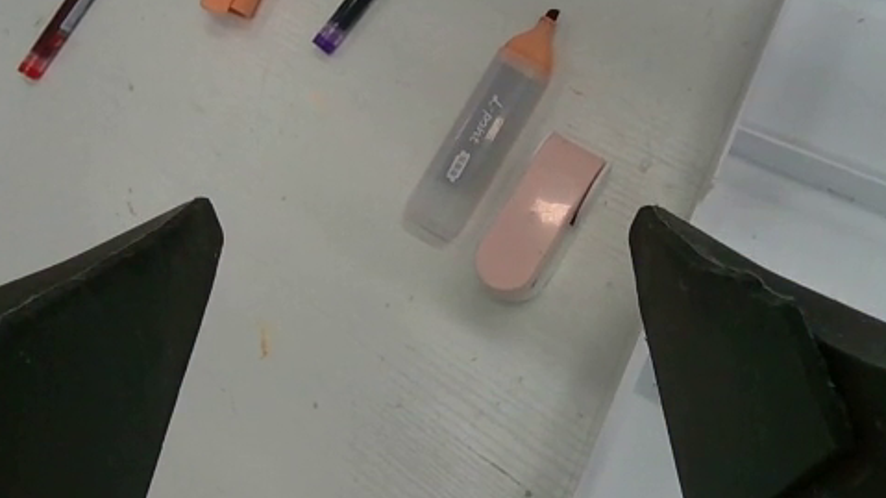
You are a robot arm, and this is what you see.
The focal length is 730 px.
For a two-finger grasp, how wide is the pink cap at (520,243)?
22 mm
narrower than 39 mm, the orange-tipped highlighter?
A: No B: Yes
B: Yes
Tell me how long the orange-tipped highlighter is, end to end.
A: 105 mm B: 52 mm
A: 105 mm
What is the real-world size of the pink cap at (520,243) at its longest?
A: 39 mm B: 61 mm
B: 61 mm
